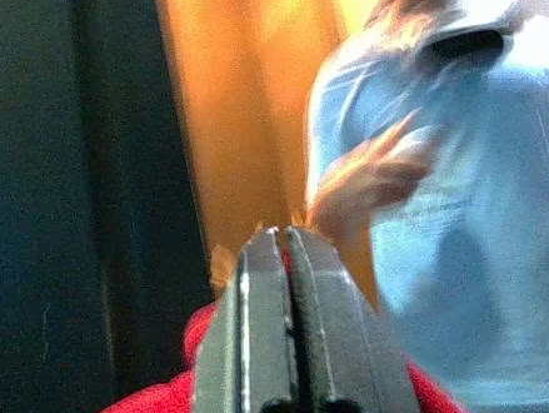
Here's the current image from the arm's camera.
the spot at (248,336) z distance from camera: 7.6 cm
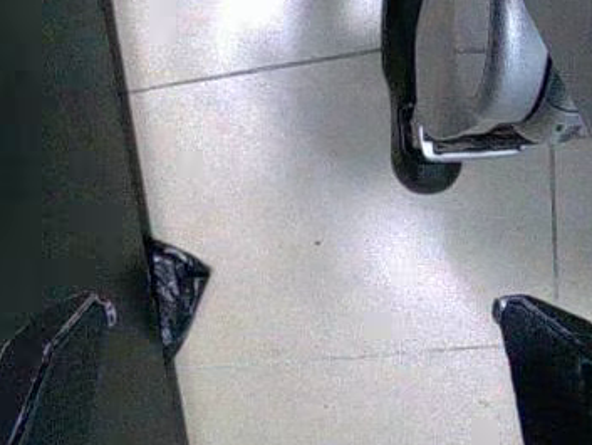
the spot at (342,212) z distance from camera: 63.7 cm
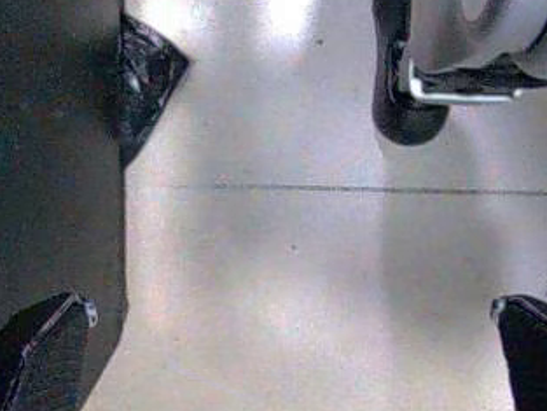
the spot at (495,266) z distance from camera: 65.5 cm
